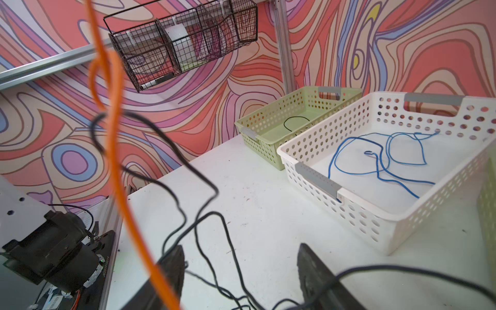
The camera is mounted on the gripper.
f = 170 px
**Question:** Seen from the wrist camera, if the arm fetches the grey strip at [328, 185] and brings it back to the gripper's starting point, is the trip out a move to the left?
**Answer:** No

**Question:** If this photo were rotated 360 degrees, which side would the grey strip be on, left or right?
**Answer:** Right

